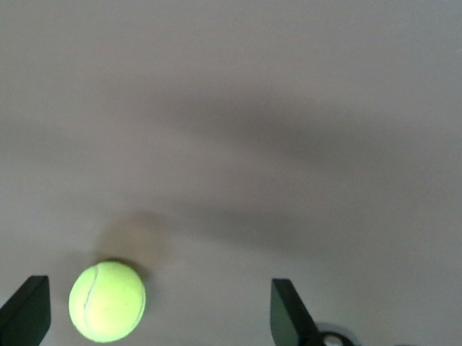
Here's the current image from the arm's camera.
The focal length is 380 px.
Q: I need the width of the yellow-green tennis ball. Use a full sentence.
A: The yellow-green tennis ball is approximately 67 mm in width.
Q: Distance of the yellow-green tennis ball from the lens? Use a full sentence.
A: Looking through the camera, the yellow-green tennis ball is about 325 mm away.
